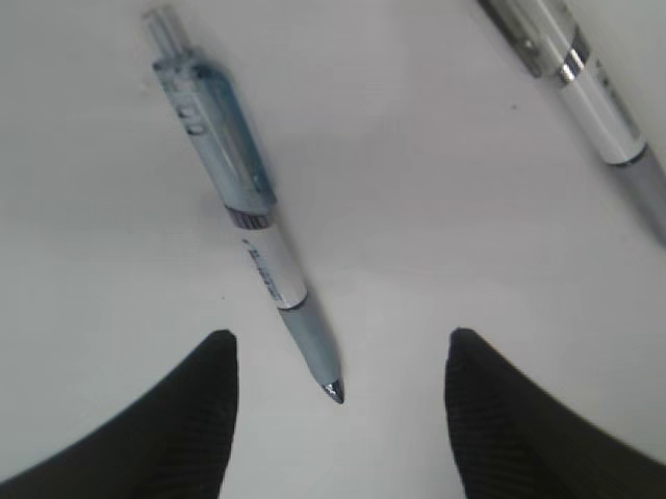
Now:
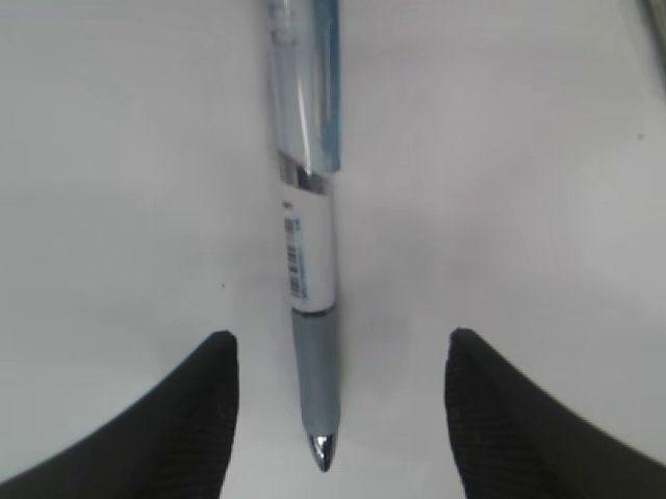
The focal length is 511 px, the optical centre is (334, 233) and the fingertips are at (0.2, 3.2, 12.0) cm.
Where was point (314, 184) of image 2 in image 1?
[259, 220]
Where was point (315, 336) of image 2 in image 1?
[301, 321]
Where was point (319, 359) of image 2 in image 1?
[309, 335]
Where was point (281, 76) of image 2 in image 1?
[206, 155]
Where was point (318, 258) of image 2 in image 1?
[282, 271]
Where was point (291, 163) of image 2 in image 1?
[236, 212]
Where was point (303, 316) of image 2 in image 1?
[286, 311]
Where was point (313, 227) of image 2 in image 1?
[270, 251]
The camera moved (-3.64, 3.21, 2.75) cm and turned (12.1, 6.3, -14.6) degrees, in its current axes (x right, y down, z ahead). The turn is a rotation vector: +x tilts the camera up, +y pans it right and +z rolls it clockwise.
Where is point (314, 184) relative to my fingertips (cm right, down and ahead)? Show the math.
Match in image 1: (259, 220)
Lens distortion: small
Without the rotation = (259, 220) rotated by (-12.1, -6.3, 14.6) degrees = (191, 302)
Disparity in x = 191 − 314 = -123 px
Pixels from centre = 191 − 334 = -143 px
Depth = (focal length × move right − pixels from centre × move ahead) / disparity = (511 × (-3.64) − (-143) × 2.75) / (-123) = (-1860.04 − (-393.25)) / (-123) = -1466.79 / (-123) = 11.9 cm
Right of the camera = (x − centre x) × depth / focal length = (314 − 334) × 11.9 / 511 = -0.5 cm
Down from the camera = (y − centre y) × depth / focal length = (184 − 233) × 11.9 / 511 = -1.1 cm
Offset = (right, down, depth) − fingertips = (-0.5, -1.1, 11.9) − (0.2, 3.2, 12.0) = (-0.7, -4.3, -0.1) cm
Between the fingers? no
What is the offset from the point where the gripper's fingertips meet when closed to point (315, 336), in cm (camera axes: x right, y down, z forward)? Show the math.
Match in image 1: (301, 321)
Lens distortion: small
Without the rotation = (301, 321) rotated by (-12.1, -6.3, 14.6) degrees = (203, 420)
Disparity in x = 203 − 315 = -112 px
Pixels from centre = 203 − 334 = -131 px
Depth = (focal length × move right − pixels from centre × move ahead) / disparity = (511 × (-3.64) − (-131) × 2.75) / (-112) = (-1860.04 − (-360.25)) / (-112) = -1499.79 / (-112) = 13.4 cm
Right of the camera = (x − centre x) × depth / focal length = (315 − 334) × 13.4 / 511 = -0.5 cm
Down from the camera = (y − centre y) × depth / focal length = (336 − 233) × 13.4 / 511 = 2.7 cm
Offset = (right, down, depth) − fingertips = (-0.5, 2.7, 13.4) − (0.2, 3.2, 12.0) = (-0.7, -0.5, 1.4) cm
Between the fingers? maybe
